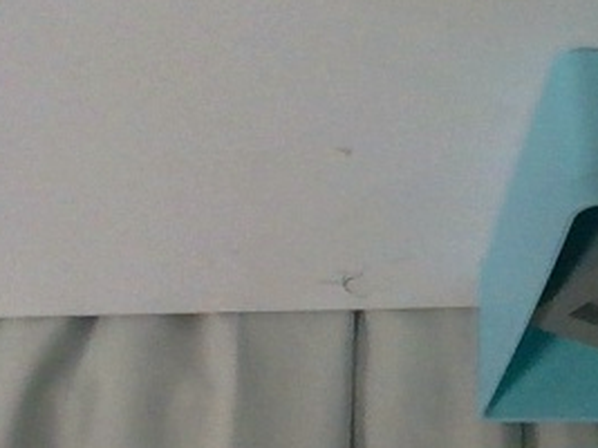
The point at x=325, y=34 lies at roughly 17.4 inches from the camera.
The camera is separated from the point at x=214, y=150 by 20.3 inches.
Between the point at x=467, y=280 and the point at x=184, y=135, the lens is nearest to the point at x=184, y=135.
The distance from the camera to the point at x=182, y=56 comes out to 18.1 inches.
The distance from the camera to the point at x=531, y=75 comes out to 17.9 inches.
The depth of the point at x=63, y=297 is 25.5 inches.
